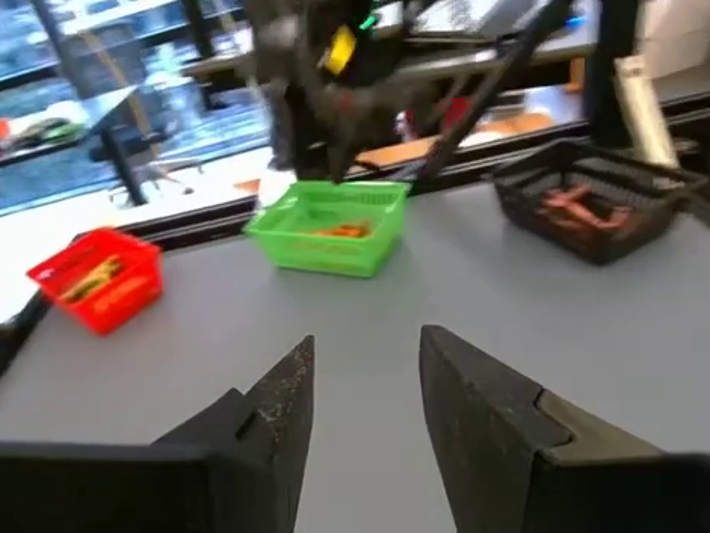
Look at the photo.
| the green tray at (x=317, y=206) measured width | 165 millimetres |
